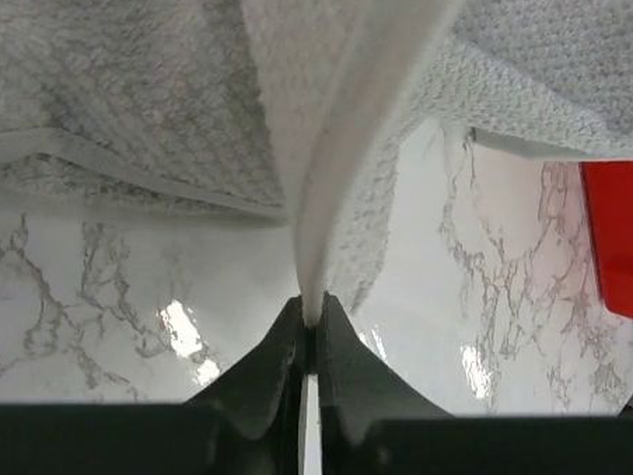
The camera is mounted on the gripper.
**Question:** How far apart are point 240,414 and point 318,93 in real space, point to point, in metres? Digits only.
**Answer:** 0.083

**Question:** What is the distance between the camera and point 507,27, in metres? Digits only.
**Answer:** 0.184

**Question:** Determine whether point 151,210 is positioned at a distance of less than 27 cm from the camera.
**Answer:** yep

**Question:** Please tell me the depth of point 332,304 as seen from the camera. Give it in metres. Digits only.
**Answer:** 0.135

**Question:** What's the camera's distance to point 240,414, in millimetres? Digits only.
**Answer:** 75

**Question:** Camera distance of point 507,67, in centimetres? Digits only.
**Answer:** 17.6

